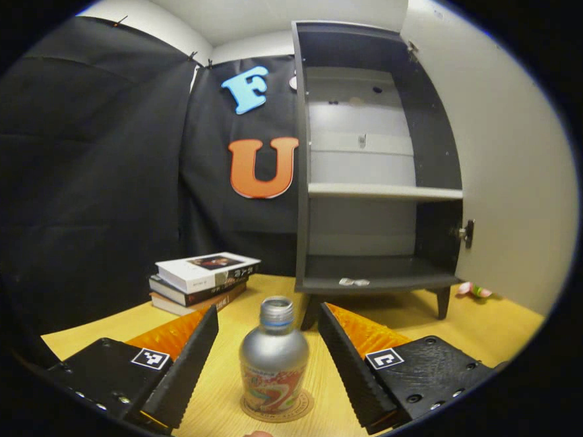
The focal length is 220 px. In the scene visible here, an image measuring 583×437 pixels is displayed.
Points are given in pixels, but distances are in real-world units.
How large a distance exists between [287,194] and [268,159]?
186mm

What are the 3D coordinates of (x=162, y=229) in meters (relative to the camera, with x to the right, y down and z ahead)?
(-0.545, 0.054, 0.776)

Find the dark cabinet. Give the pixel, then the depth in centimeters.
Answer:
[378, 174], 59.5 centimeters

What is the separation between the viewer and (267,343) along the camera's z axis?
0.15 meters

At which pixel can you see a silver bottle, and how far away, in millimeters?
(274, 357), 140 millimeters

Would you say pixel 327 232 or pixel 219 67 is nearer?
pixel 327 232

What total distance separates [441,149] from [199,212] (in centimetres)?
92.6

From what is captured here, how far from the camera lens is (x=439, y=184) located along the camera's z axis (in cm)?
43.6

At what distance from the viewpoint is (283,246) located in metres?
0.80

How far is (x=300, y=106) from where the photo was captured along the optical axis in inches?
14.29

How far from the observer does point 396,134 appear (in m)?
0.58

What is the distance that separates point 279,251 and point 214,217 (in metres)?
0.32

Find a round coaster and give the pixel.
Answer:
[303,406]

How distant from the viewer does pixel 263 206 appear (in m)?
0.81

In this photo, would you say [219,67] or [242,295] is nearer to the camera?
[242,295]

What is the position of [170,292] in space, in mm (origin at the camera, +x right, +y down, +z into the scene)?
(-279, 201, 409)

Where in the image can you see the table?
(450, 322)

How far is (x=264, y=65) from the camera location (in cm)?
88.9

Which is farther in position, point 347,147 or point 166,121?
point 166,121

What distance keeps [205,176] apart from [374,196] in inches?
28.62

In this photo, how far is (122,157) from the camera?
1.964 feet
